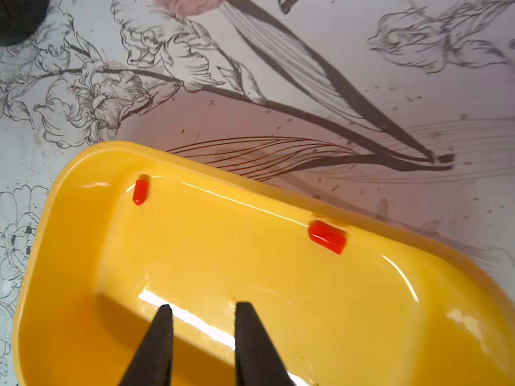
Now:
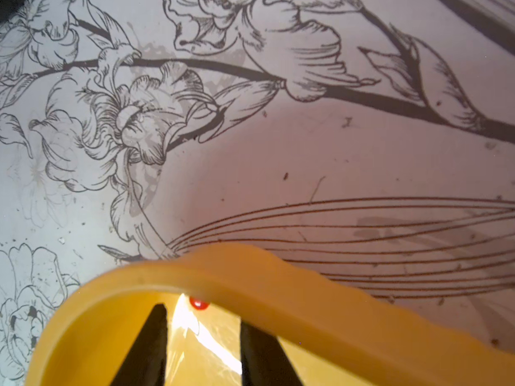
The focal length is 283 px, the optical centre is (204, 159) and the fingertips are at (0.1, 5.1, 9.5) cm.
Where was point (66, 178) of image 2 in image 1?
[57, 140]
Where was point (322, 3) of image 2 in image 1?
[201, 44]
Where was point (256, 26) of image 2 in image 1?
[170, 54]
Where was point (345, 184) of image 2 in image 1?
[210, 133]
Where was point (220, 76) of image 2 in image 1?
[151, 79]
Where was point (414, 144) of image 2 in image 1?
[239, 112]
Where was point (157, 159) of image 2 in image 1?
[115, 125]
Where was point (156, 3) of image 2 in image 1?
[117, 38]
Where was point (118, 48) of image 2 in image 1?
[94, 62]
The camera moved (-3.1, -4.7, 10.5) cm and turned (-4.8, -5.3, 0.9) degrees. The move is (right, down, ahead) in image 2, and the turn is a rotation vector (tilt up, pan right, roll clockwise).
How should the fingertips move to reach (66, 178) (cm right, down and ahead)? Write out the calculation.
Match in image 1: (57, 140)
Lens distortion: small
With the camera's turn undone = (57, 140) rotated by (4.8, 5.3, -0.9) degrees = (87, 119)
Parallax in y = 119 - 178 = -59 px
Pixels from centre = 119 - 159 = -40 px
Depth = (focal length · move down - pixels from centre · move ahead) / parallax = (283 · (-4.7) - (-40) · 10.5) / (-59) = (-1330.1 - (-420)) / (-59) = -910.1 / (-59) = 15.4 cm
Right of the camera = (x - centre x) · depth / focal length = (66 - 204) · 15.4 / 283 = -7.5 cm
Down from the camera = (y - centre y) · depth / focal length = (178 - 159) · 15.4 / 283 = 1.0 cm
From the fingertips = (right, down, depth) - fingertips = (-7.5, 1.0, 15.4) - (0.1, 5.1, 9.5) = (-7.6, -4.1, 5.9) cm
Between the fingers? no
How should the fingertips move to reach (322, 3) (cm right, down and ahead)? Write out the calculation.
Match in image 1: (201, 44)
Lens distortion: small
With the camera's turn undone = (201, 44) rotated by (4.8, 5.3, -0.9) degrees = (226, 15)
Parallax in x = 226 - 322 = -96 px
Pixels from centre = 226 - 204 = 22 px
Depth = (focal length · move right - pixels from centre · move ahead) / parallax = (283 · (-3.1) - 22 · 10.5) / (-96) = (-877.3 - 231) / (-96) = -1108.3 / (-96) = 11.5 cm
Right of the camera ≈ 4.9 cm
Down from the camera ≈ -5.9 cm
From the fingertips = (right, down, depth) - fingertips = (4.9, -5.9, 11.5) - (0.1, 5.1, 9.5) = (4.8, -11.0, 2.0) cm
Between the fingers? no
